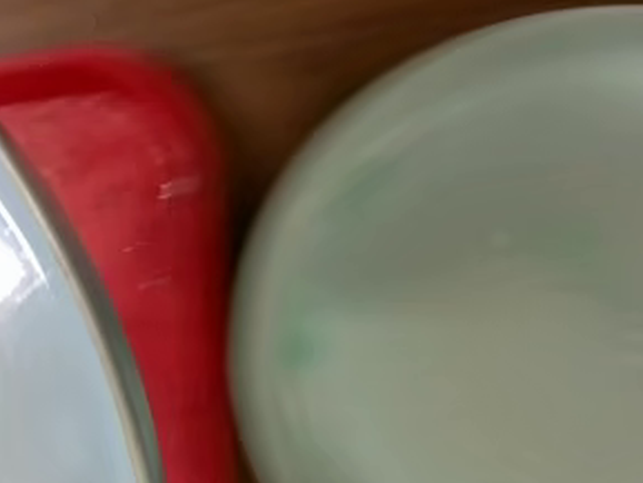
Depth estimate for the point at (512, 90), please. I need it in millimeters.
about 233mm

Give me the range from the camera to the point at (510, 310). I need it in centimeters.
about 23.4cm

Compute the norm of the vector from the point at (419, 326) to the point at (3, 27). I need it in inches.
about 7.4in

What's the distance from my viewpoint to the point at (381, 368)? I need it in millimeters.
about 240mm

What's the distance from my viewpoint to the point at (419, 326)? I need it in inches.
about 9.4in

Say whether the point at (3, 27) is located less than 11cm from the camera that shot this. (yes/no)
no

